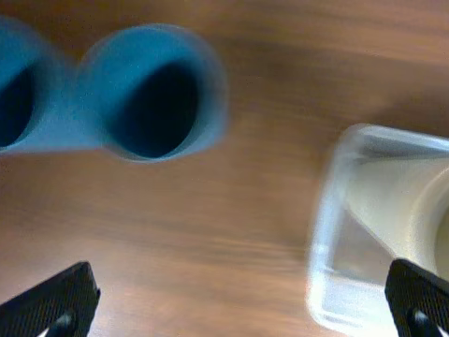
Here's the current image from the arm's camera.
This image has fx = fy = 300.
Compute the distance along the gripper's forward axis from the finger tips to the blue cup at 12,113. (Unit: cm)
~19.7 centimetres

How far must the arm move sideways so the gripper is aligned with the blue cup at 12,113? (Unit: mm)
211 millimetres left

